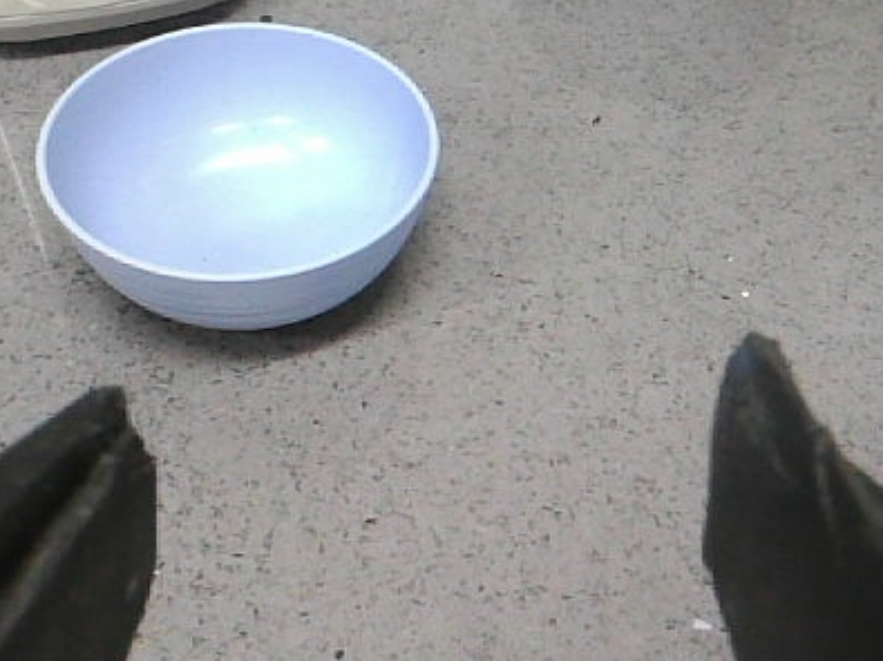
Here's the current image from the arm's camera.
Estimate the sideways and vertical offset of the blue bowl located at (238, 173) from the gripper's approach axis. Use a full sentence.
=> It's 0.079 meters left and 0.055 meters down in the gripper's frame.
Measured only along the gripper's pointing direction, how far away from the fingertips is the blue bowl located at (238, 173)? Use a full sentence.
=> The axial distance from the jaws to the blue bowl located at (238, 173) is 0.311 meters.
